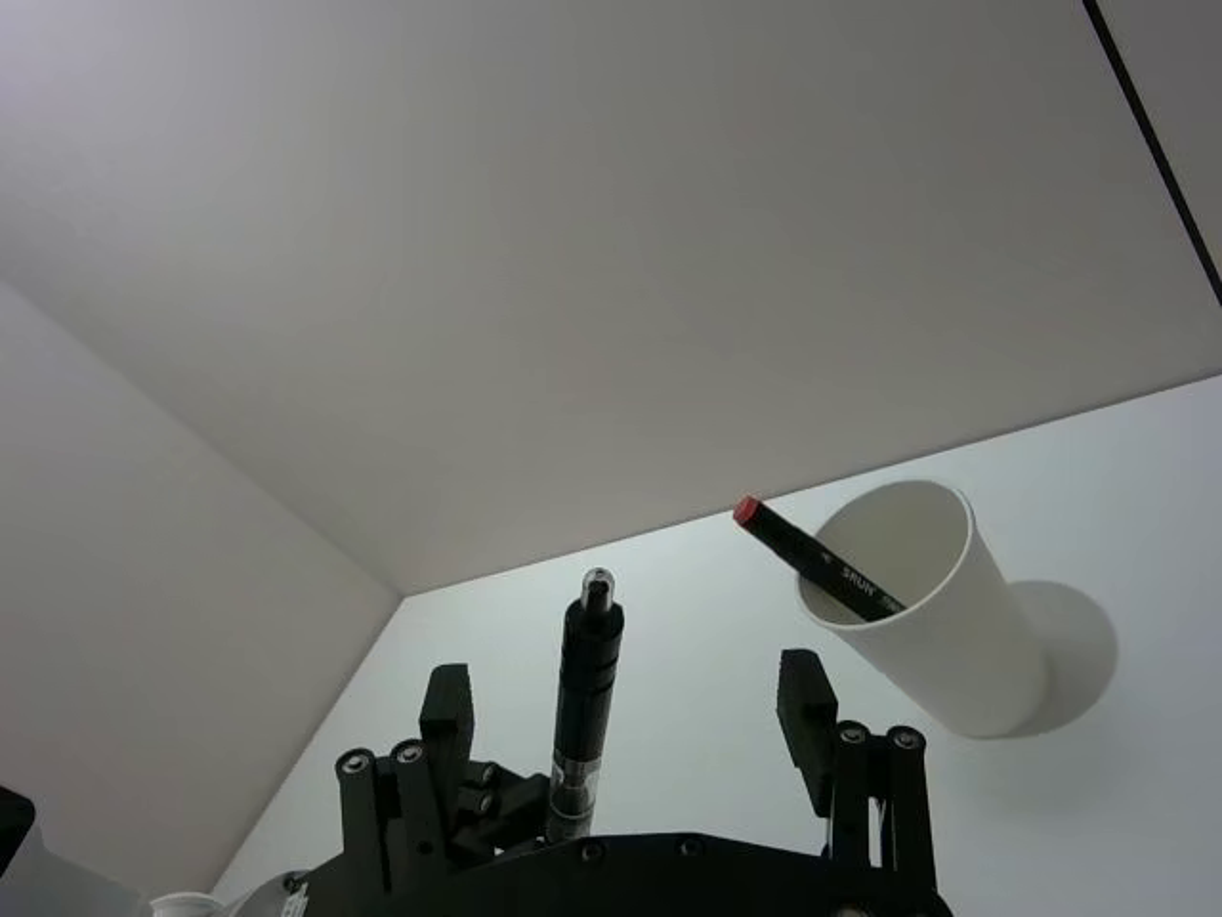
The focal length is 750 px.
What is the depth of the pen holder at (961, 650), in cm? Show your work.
Real span ≈ 12.7 cm
Edge pixels: (834, 514), (1045, 684)
Span in pixels = sqrt((1045 - 834)^2 + (684 - 514)^2) = 271 px
Depth = focal length * real span / span in pixels = 750 * 12.7 / 271 = 35.1 cm
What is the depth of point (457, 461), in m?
0.767
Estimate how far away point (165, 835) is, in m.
0.800
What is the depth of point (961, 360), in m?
0.479
